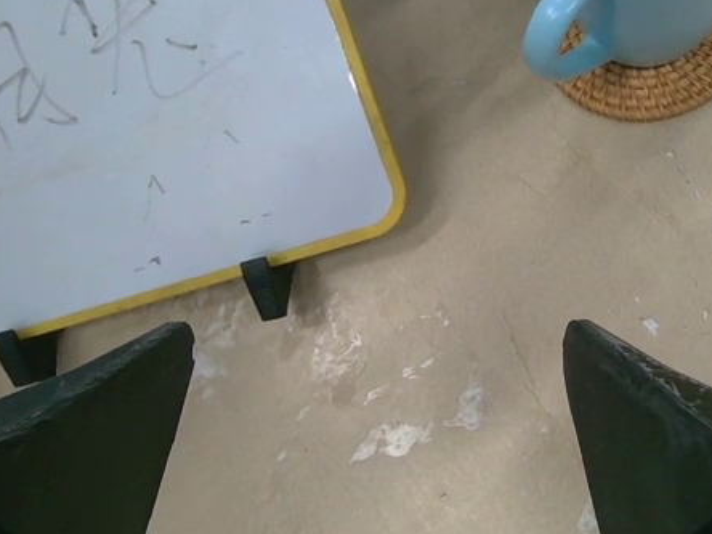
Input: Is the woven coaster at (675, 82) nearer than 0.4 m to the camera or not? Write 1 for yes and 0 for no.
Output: 1
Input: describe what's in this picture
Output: Two dark gripper fingers reach in over a scuffed beige surface, with a yellow-edged whiteboard with black feet and marker scribbles at the upper left and a light blue mug on a round woven coaster at the upper right.
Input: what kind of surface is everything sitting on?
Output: A worn beige surface with scuffs and patches of white residue.
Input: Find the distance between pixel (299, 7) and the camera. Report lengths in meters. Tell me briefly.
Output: 0.260 m, roughly.
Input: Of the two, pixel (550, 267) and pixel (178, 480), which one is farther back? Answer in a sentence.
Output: The farther one is pixel (178, 480).
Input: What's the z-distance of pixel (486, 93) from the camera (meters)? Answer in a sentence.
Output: It's 0.310 m away.
